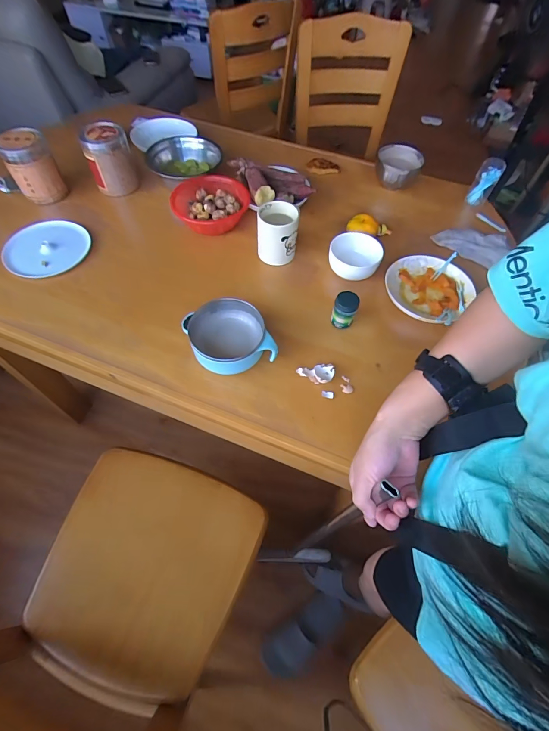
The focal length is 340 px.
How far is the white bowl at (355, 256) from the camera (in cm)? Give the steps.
Edges: (328, 256), (383, 256)
True size ≈ 11.8 cm
Size in the image = 383 - 328 = 55 px
Depth = focal length × true size / size in the image = 340 × 11.8 / 55 = 72.9 cm
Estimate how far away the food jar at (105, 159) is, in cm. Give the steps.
Edges: (99, 121), (120, 197)
True size ≈ 18.7 cm
Size in the image = √((120 - 99)² + (197 - 121)²) = 79 px
Depth = focal length × true size / size in the image = 340 × 18.7 / 79 = 80.5 cm
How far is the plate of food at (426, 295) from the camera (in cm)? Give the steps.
Edges: (385, 288), (475, 289)
True size ≈ 18.3 cm
Size in the image = √((475 - 385)² + (289 - 288)²) = 90 px
Depth = focal length × true size / size in the image = 340 × 18.3 / 90 = 69.1 cm
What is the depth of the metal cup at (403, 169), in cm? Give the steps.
Edges: (376, 165), (423, 165)
True size ≈ 12.5 cm
Size in the image = 423 - 376 = 47 px
Depth = focal length × true size / size in the image = 340 × 12.5 / 47 = 90.4 cm
